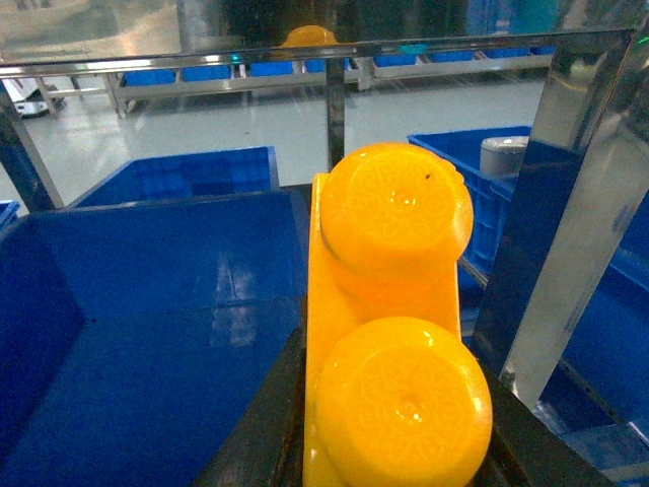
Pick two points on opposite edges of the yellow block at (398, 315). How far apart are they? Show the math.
Actual size ≈ 2.8 cm
Endpoints: (308, 315), (458, 315)
Size in the image = 458 − 308 = 150 px
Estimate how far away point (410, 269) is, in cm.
6.8
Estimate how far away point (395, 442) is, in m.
0.062
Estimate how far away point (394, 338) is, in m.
0.067
